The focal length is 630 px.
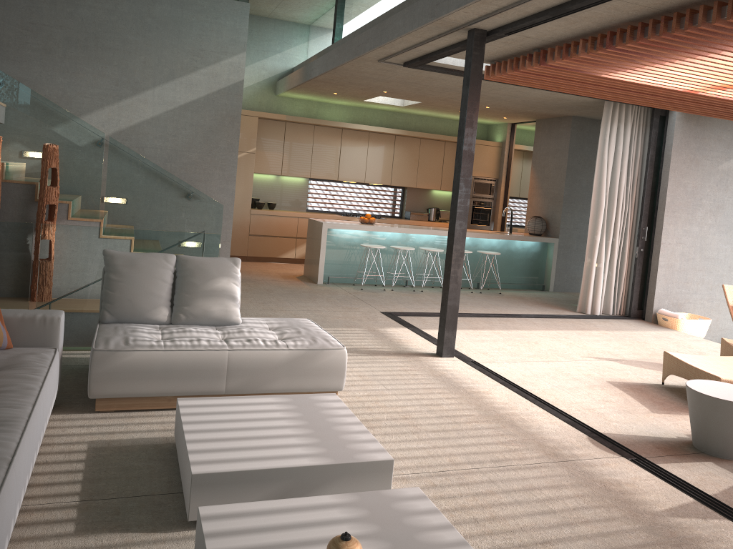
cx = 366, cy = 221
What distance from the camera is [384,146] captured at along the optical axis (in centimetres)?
1178

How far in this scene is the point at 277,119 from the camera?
10947 mm

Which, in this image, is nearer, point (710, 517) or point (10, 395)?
point (10, 395)

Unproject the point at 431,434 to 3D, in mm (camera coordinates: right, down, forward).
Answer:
(397, 1309, 3874)

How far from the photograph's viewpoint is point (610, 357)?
21.0 feet

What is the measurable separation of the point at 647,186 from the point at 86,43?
7557mm

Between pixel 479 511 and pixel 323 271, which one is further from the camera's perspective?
pixel 323 271

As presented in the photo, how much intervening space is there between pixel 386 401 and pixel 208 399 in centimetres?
142

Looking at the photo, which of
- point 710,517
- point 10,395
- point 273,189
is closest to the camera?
point 10,395

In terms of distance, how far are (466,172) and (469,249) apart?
4.70 m

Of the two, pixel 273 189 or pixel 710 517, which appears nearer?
pixel 710 517

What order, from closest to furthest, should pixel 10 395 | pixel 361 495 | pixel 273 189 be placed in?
pixel 361 495 → pixel 10 395 → pixel 273 189

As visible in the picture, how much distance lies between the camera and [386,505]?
247cm

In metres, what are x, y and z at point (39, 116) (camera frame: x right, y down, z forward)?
(-3.40, -1.09, 6.58)

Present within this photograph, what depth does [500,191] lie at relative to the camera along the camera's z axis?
1233cm

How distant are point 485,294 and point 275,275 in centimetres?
321

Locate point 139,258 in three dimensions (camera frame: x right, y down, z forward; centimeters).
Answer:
(-158, 26, 440)

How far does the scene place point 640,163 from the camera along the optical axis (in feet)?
28.9

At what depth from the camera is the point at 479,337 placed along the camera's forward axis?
6782mm

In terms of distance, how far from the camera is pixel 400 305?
8.08 m

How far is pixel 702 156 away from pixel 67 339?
26.5 feet

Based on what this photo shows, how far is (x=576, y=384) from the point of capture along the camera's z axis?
17.5 feet

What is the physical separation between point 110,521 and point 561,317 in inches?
266
